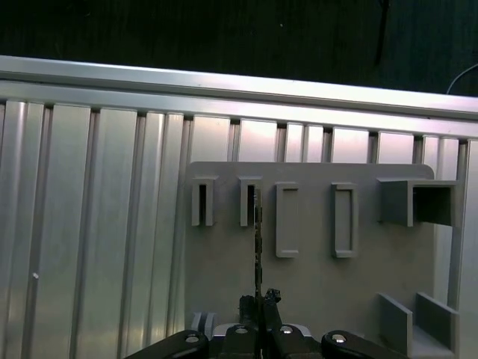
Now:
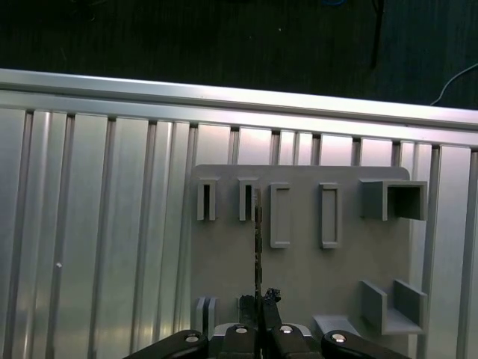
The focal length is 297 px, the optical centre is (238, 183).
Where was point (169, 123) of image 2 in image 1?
[161, 115]
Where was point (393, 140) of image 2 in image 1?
[414, 134]
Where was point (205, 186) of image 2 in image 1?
[201, 186]
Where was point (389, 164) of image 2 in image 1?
[410, 162]
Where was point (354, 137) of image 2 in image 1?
[370, 130]
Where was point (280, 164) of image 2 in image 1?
[287, 161]
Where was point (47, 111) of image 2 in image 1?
[22, 101]
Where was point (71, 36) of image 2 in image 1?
[66, 31]
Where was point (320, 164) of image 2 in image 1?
[332, 161]
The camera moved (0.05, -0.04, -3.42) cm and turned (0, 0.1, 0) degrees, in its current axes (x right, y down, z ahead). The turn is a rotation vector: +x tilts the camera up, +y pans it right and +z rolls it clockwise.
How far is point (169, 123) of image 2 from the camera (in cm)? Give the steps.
In image 1: (161, 115)
Lens distortion: small
Without the rotation = (161, 115) rotated by (0, -0.1, 0) degrees = (160, 115)
Disparity in x = 160 - 169 = -9 px, too small to triangulate
Depth by eye ≈ 28.3 cm
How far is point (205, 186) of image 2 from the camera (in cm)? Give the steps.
In image 1: (201, 186)
Lens distortion: small
Without the rotation = (201, 186) rotated by (0, -0.1, 0) degrees = (200, 186)
Disparity in x = 200 - 205 = -5 px, too small to triangulate
Depth by eye ≈ 25.6 cm
